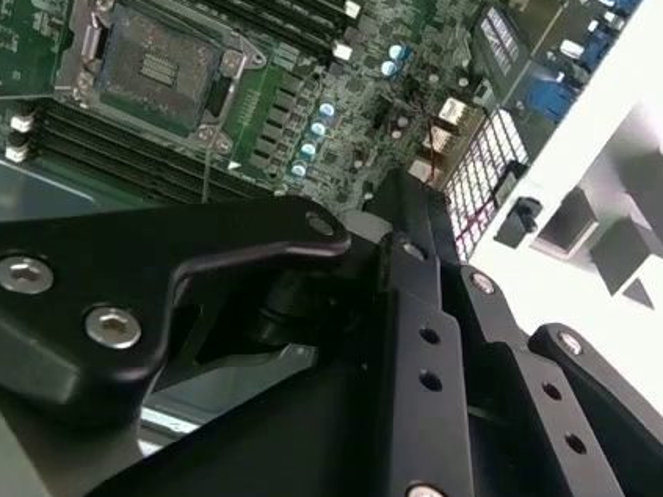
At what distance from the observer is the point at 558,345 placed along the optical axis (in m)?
0.111

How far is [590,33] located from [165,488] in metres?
0.206

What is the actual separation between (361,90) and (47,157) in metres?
0.192

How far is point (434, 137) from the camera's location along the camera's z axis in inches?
13.16

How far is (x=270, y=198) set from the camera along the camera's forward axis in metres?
0.113

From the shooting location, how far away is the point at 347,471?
0.073 meters

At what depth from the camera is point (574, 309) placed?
431mm

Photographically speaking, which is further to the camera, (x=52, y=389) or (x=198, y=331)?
(x=198, y=331)

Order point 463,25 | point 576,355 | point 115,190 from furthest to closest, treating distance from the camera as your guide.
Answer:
point 115,190 → point 463,25 → point 576,355

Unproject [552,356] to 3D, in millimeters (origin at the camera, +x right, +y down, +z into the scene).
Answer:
(40, 20, 111)

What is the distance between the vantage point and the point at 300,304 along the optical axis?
4.29 inches

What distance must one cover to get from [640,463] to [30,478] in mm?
86

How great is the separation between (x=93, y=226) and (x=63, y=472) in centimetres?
3.3

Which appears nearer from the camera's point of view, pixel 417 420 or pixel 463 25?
pixel 417 420

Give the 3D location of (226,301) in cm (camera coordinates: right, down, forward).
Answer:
(-1.7, 0.9, 10.4)

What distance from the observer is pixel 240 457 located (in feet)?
0.225

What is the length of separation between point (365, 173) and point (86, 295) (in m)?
0.301

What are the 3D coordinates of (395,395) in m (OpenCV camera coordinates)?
(0.008, 0.018, 0.077)

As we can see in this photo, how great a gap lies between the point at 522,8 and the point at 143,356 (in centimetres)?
22.9

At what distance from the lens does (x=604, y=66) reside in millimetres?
175

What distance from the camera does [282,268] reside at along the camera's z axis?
0.339 ft

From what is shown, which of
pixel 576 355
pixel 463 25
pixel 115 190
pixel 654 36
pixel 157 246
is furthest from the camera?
pixel 115 190

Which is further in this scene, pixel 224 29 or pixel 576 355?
pixel 224 29
